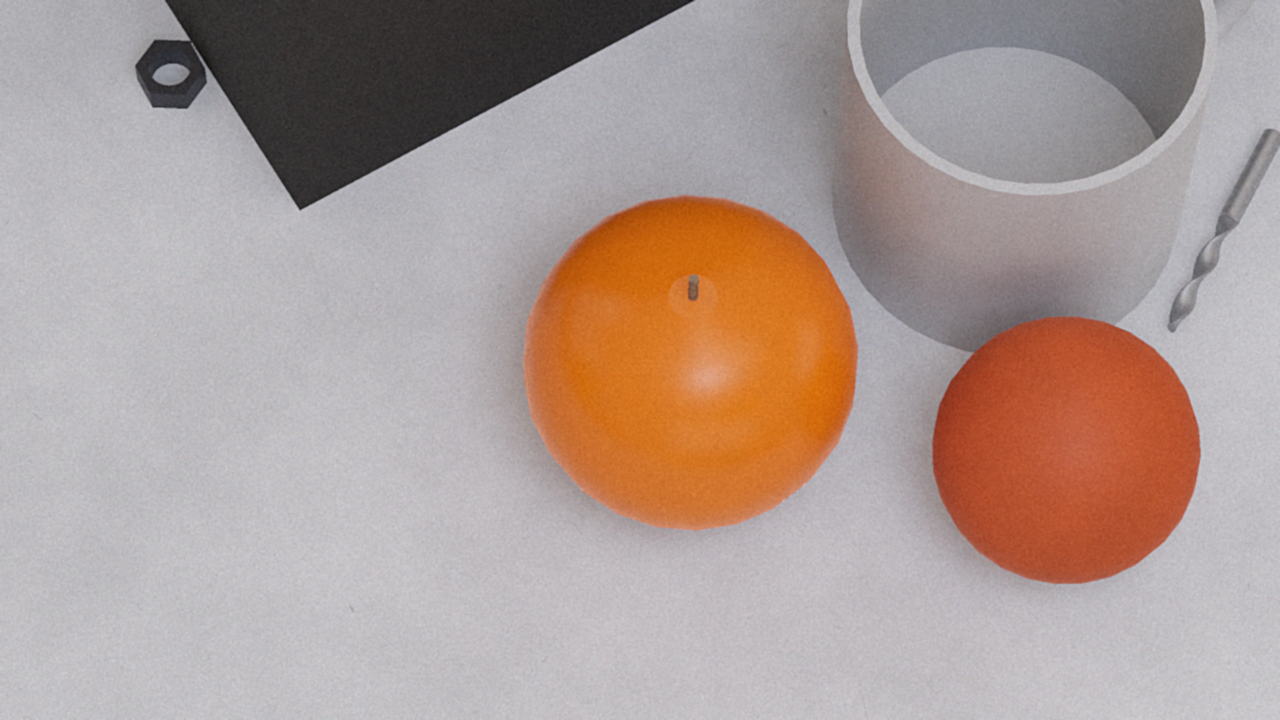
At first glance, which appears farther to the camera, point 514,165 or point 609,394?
point 514,165

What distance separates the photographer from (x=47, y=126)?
1.397 m

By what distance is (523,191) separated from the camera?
1390 millimetres

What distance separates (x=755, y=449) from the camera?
1.296m

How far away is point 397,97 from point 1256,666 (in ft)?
0.859

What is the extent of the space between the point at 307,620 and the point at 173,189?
0.415ft

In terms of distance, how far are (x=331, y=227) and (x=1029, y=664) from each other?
215 mm

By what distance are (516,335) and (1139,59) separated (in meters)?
0.176

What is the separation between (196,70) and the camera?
1.395m

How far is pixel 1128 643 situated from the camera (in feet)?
4.394

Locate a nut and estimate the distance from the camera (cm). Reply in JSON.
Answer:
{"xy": [166, 56], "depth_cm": 140.1}

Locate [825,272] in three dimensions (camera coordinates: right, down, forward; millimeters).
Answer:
(46, -22, 1318)

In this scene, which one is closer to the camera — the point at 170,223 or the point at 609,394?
the point at 609,394

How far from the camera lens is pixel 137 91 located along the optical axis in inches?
55.18

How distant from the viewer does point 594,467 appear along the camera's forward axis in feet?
4.285

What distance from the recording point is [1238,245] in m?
1.385

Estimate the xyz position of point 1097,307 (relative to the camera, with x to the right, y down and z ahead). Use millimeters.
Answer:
(117, -13, 1357)
